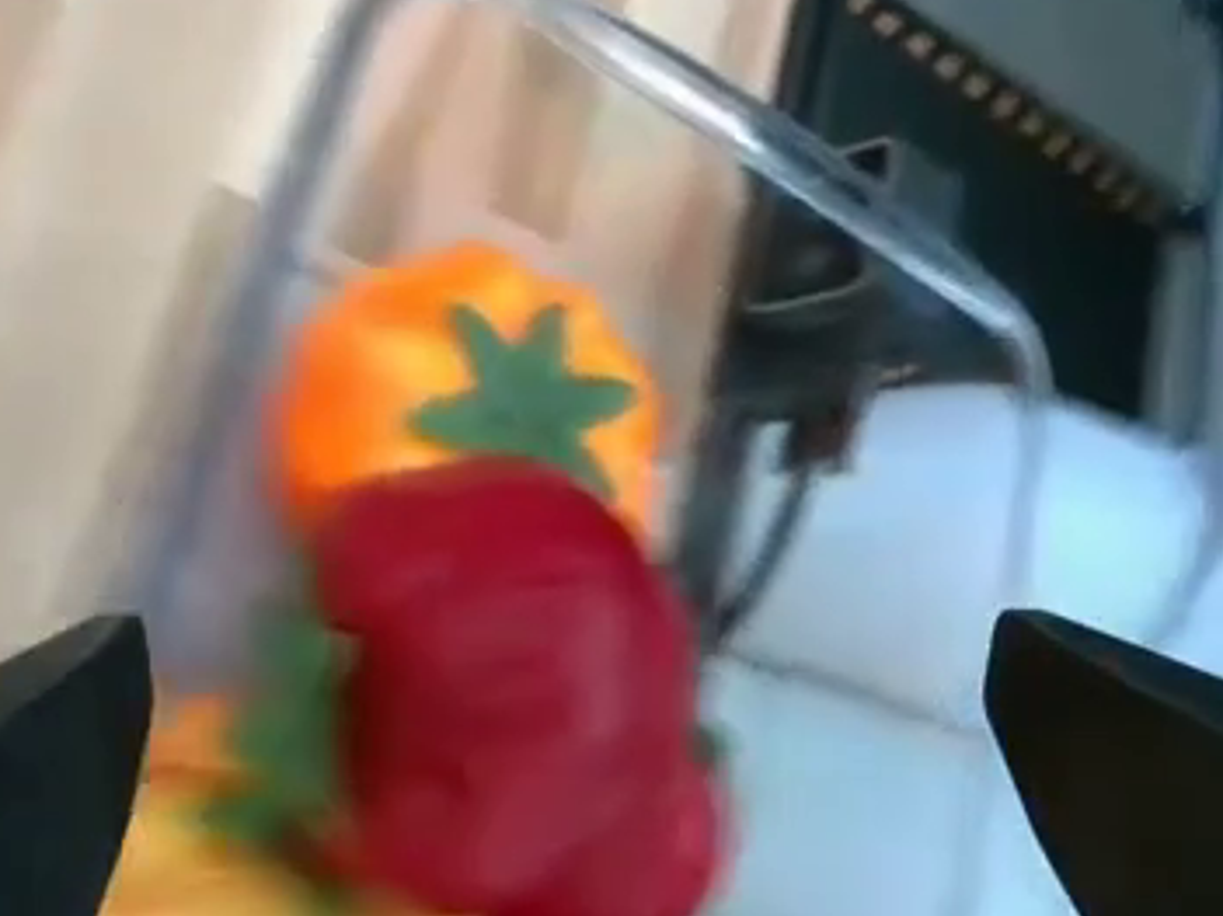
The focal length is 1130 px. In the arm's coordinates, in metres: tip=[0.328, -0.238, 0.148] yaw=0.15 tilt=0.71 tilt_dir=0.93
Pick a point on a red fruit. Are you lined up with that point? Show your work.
Red fruit: at (510, 712)
Going straight down, the gripper lands at: (288, 650)
Offset right in the picture: about 0.023 m
Offset up in the picture: about -0.009 m
Picture right, in the arm's axes = (cos(yaw), sin(yaw)) = (cos(0.15), sin(0.15)) = (0.989, 0.149)
Picture up, in the arm's axes = (-sin(yaw), cos(yaw)) = (-0.149, 0.989)
Move = offset right * picture right + offset up * picture up = 0.023 * (0.989, 0.149) + (-0.009) * (-0.149, 0.989) = (0.024, -0.005) m
Goal = tip + move = (0.328, -0.238) + (0.024, -0.005) = (0.352, -0.243) m
Distance to move = sqrt(0.024^2 + (-0.005)^2) = 0.025 m
Lined up (within 0.02 m)? 0.025 >= 0.02, so no
